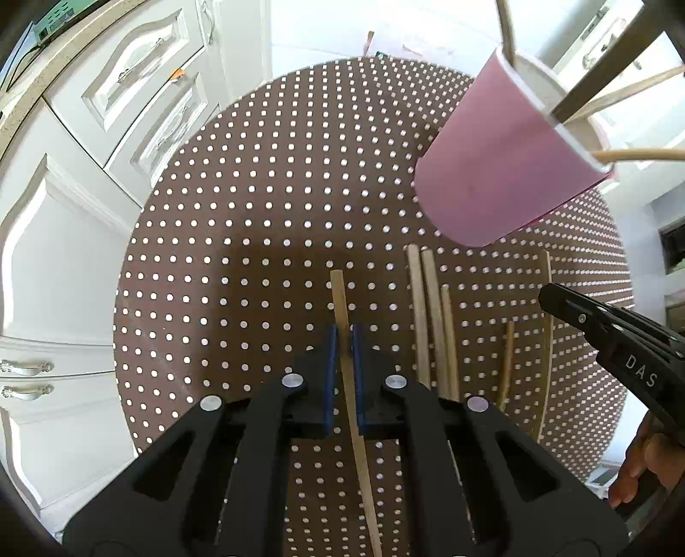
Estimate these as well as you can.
**Question:** Camera-to-spot at pixel x=378, y=321 range? [millimeters] Leave out the unit.
**Answer:** 142

**Question:** Camera-to-pink cup at x=492, y=172 range? [millimeters] Leave out the unit.
**Answer:** 102

**Question:** Camera-to-flat wooden stick at x=343, y=309 range? [millimeters] Leave out the unit.
**Answer:** 131

**Question:** Camera-to-spot at pixel x=429, y=251 range? [millimeters] Leave out the unit.
**Answer:** 151

**Question:** Camera-to-spot at pixel x=129, y=158 range? [millimeters] Leave out the unit.
**Answer:** 364

**Question:** Camera-to-spot at pixel x=302, y=109 range? [millimeters] Leave out the unit.
**Answer:** 173

**Question:** The pink cup at x=492, y=172 from the flat wooden stick at x=343, y=309, distance? [millimeters] Leave out the unit.
**Answer:** 98

**Question:** From this vantage point, how far off is the spot at pixel x=233, y=318? [millimeters] Leave out the unit.
**Answer:** 130

